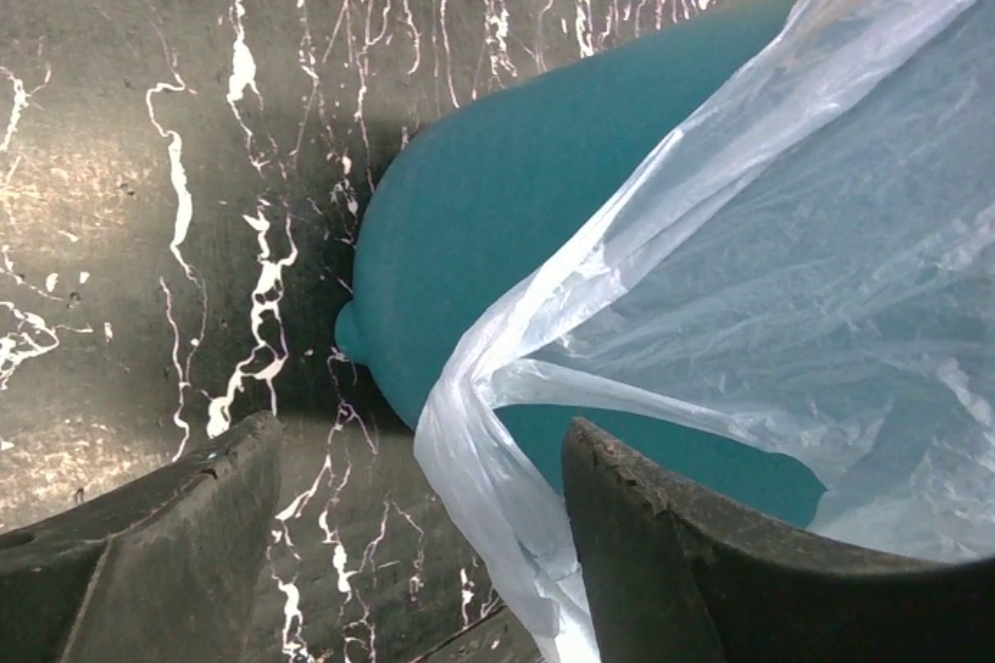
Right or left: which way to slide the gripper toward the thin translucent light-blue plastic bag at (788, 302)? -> Right, I think.
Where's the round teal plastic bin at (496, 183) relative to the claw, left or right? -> right
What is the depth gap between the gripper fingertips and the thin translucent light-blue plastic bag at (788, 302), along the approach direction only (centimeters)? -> It's 2.7 centimeters.
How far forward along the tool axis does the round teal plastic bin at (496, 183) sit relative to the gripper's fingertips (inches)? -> Close to 4.5 inches.
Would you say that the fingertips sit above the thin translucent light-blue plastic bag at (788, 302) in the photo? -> No.
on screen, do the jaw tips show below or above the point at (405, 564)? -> The jaw tips appear above the point at (405, 564) in the picture.
